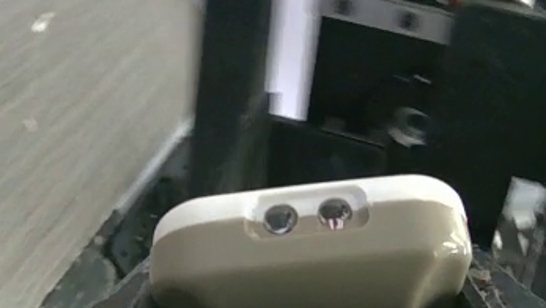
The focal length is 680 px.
Pixel (166, 0) has a depth from the camera of 739mm.
Pixel (260, 140) sits 209mm from the camera.
Pixel (383, 145) is farther from the camera than pixel (529, 269) by 45mm.
Comparing pixel (103, 55) and pixel (359, 285), the more distant object is pixel (103, 55).
Along the camera's viewing axis, pixel (529, 21) is 180mm out.
